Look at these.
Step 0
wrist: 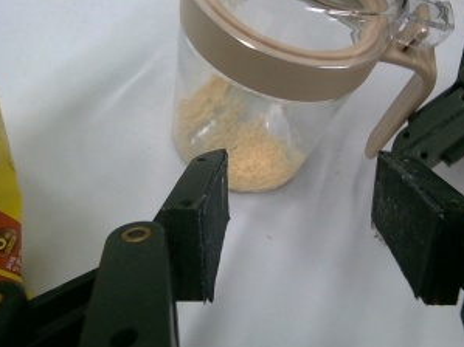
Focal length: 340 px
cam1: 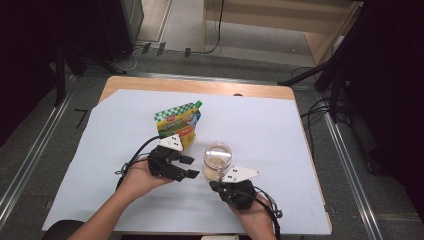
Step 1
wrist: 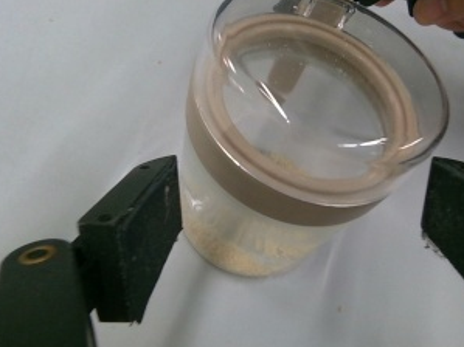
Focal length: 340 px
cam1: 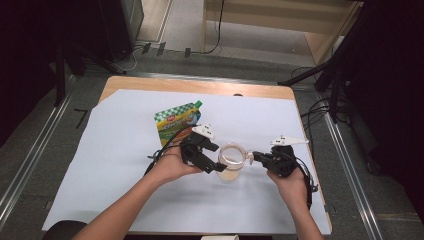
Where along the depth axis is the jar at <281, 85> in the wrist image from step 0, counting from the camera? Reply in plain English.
The estimated depth of the jar at <281, 85> in the wrist image from step 0 from the camera is 10.6 cm.
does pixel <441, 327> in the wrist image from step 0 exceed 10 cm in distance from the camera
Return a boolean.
true
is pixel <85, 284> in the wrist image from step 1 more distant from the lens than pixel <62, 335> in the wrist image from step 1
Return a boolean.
true
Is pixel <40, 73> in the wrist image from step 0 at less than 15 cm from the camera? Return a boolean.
false
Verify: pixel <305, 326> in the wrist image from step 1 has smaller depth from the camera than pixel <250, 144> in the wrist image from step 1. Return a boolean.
false
